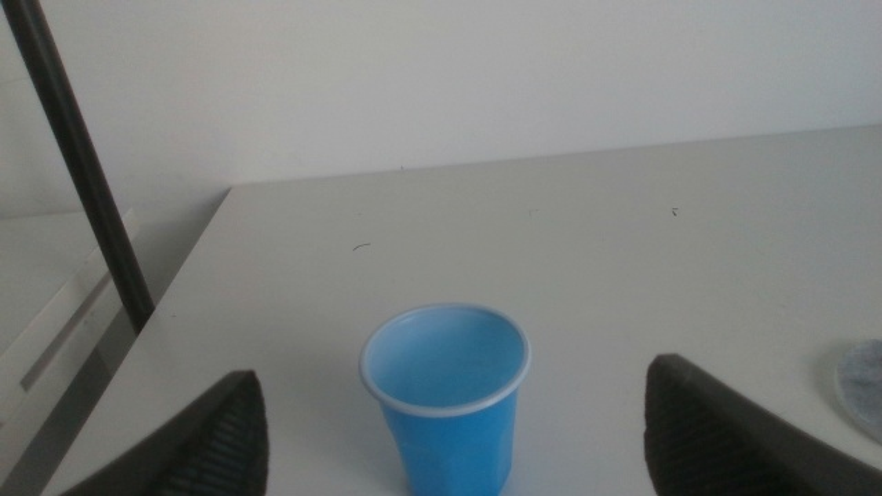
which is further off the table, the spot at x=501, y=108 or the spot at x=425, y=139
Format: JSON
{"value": "spot at x=501, y=108"}

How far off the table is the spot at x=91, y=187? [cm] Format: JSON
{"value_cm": 9.6}

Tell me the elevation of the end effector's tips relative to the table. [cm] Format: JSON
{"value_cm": 16.7}

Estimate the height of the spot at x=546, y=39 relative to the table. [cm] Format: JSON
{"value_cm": 12.2}

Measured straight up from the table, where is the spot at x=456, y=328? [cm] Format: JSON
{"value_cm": 6.6}

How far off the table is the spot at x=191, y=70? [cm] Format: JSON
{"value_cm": 12.2}

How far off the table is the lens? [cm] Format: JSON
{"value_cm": 25.4}

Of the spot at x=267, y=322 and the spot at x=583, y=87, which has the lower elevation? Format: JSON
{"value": "spot at x=267, y=322"}

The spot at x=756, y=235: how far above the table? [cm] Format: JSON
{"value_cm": 0.0}

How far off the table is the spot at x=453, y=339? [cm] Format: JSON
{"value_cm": 5.9}

